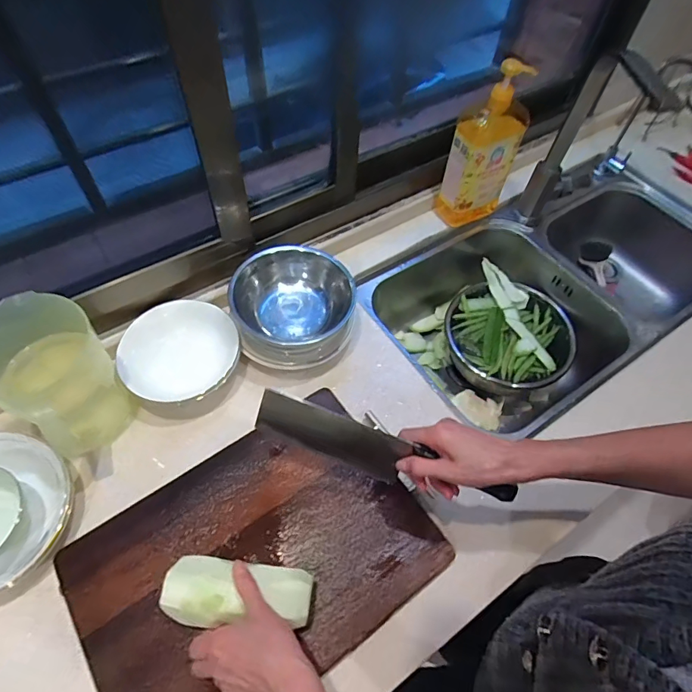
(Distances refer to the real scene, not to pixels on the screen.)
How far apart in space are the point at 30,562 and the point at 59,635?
0.297 ft

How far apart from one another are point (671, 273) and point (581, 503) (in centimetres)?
73.3

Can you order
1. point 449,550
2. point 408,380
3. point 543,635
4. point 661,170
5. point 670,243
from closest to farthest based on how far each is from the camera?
point 543,635 → point 449,550 → point 408,380 → point 670,243 → point 661,170

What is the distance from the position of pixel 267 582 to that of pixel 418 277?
729 millimetres

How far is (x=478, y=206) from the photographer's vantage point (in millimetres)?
891

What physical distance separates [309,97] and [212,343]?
600 millimetres

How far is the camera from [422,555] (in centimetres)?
55.5

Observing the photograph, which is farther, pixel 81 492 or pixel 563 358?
pixel 563 358

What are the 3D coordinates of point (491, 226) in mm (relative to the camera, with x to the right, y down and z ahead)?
(314, -257, 965)

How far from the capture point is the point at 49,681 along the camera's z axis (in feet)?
1.645

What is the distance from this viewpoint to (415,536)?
0.567 meters

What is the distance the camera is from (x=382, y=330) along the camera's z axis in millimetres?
773

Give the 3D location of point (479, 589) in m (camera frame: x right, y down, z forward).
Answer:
(0.166, 0.305, 0.559)

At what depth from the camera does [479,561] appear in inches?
22.61

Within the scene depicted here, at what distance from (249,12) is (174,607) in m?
0.895

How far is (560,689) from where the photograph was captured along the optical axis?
0.294m

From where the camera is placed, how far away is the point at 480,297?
3.194ft

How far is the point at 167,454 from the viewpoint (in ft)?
2.101

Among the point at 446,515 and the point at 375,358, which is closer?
the point at 446,515

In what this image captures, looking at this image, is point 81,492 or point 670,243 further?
point 670,243

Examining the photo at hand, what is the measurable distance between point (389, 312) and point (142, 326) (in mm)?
527

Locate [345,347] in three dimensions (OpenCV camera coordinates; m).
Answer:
(-0.001, 0.002, 0.711)

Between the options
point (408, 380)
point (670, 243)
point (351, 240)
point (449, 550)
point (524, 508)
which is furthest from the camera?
point (670, 243)
